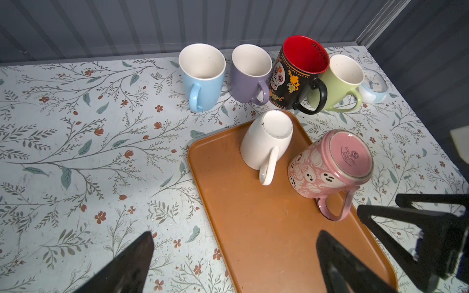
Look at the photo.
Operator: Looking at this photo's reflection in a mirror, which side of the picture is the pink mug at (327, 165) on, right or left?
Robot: left
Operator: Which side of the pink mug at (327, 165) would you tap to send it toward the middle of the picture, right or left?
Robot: right
